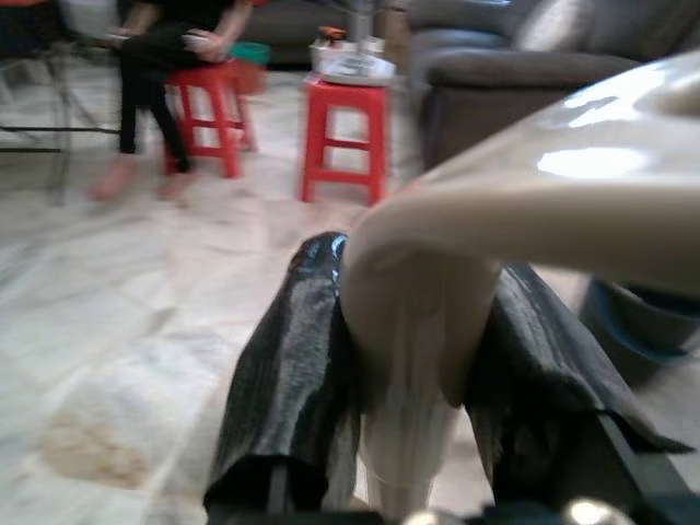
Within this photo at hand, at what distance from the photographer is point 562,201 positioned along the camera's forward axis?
0.200ft

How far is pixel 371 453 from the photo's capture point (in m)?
0.09

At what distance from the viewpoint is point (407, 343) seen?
0.06 m

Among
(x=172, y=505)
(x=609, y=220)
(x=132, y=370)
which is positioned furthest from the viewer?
(x=132, y=370)

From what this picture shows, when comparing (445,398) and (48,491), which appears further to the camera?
(48,491)

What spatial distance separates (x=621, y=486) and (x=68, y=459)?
1.04 meters

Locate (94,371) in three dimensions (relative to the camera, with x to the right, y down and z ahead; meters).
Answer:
(-0.577, 0.255, 0.979)

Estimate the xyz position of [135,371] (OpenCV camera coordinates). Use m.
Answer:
(-0.488, 0.256, 0.982)

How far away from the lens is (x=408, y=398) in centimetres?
7.2

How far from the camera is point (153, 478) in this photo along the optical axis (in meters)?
0.82

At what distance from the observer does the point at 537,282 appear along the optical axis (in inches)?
2.76

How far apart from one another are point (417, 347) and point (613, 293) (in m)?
0.96

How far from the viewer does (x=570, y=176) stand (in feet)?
0.20

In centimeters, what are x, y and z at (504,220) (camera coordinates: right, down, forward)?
(2.2, -0.5, 6.5)

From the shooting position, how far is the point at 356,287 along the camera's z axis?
62mm

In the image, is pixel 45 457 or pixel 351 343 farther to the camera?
pixel 45 457

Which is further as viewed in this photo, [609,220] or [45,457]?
[45,457]

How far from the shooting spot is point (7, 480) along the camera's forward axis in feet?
2.69

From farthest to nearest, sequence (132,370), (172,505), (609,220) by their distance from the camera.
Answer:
(132,370), (172,505), (609,220)

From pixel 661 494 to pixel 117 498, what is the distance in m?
0.97

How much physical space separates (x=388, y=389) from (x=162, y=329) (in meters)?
1.13

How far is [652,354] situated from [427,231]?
40.02 inches
